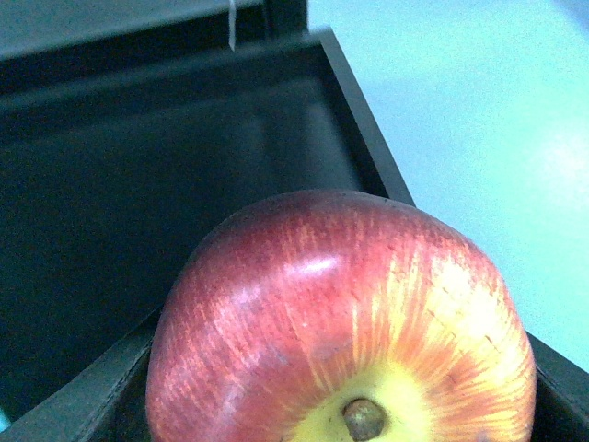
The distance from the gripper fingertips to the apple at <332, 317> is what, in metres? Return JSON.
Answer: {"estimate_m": 0.046}
